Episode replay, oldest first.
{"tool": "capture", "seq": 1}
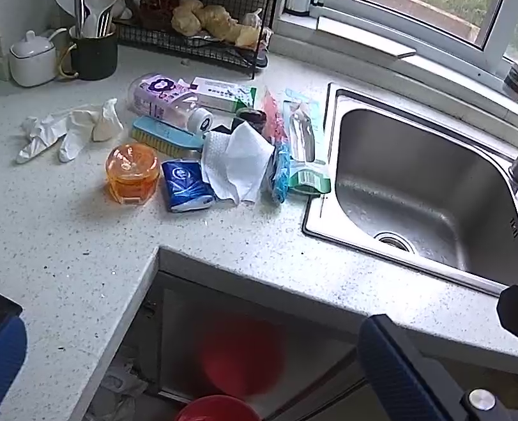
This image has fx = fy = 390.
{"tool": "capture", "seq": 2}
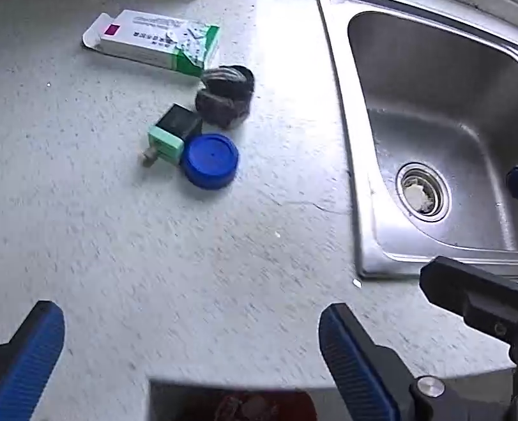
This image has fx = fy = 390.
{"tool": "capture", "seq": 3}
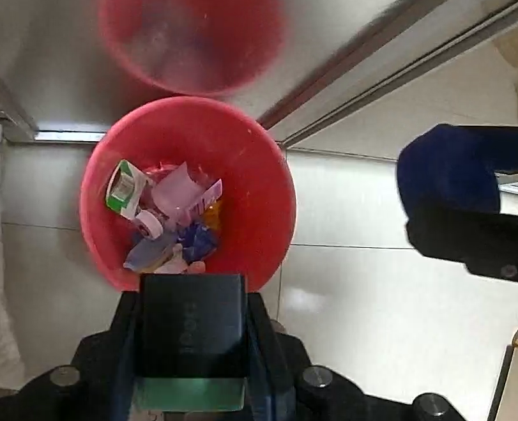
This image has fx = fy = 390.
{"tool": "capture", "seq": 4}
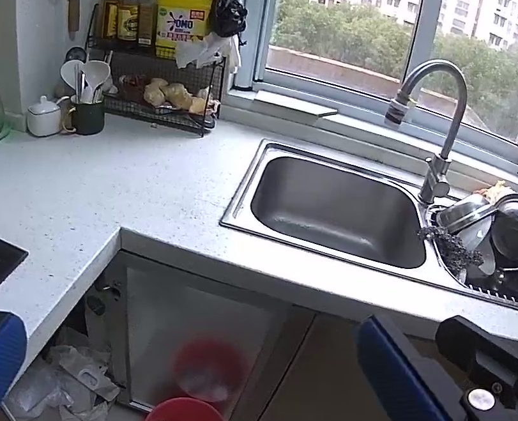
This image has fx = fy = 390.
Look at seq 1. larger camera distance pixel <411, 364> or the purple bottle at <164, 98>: purple bottle at <164, 98>
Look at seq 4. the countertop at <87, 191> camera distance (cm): 72.1
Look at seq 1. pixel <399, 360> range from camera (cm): 9.5
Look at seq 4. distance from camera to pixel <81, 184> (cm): 73.9
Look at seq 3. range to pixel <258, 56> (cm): 30.5
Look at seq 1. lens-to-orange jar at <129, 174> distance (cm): 43.0
